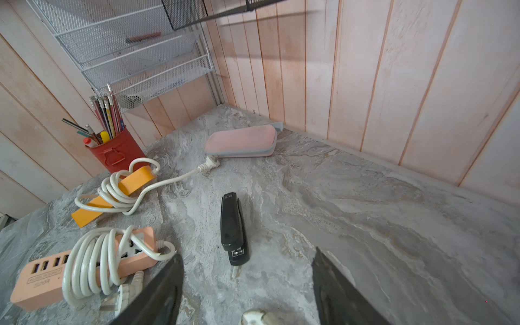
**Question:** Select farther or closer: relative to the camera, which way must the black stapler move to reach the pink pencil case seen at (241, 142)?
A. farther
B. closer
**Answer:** A. farther

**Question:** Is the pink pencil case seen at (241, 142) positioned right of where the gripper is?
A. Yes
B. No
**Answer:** B. No

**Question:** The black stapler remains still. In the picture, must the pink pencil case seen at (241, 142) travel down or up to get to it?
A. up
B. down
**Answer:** B. down

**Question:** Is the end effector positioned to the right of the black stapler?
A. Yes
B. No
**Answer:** A. Yes

